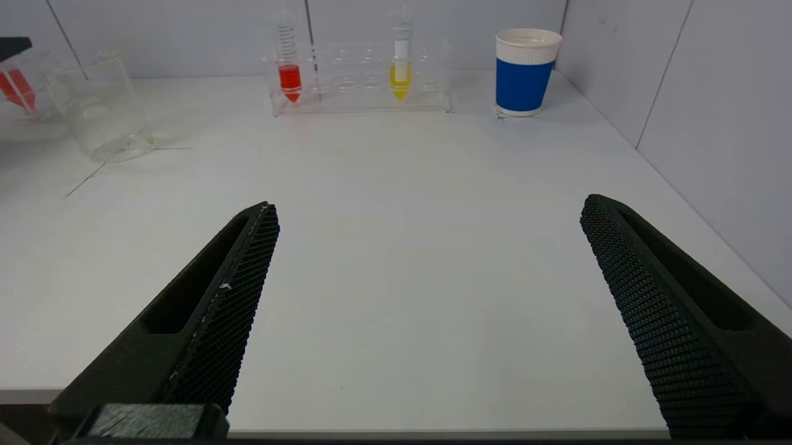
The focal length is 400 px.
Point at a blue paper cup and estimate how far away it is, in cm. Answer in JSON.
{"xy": [526, 47], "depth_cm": 45.5}
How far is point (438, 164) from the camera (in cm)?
42.8
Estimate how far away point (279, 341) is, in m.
0.26
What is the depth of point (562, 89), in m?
0.59
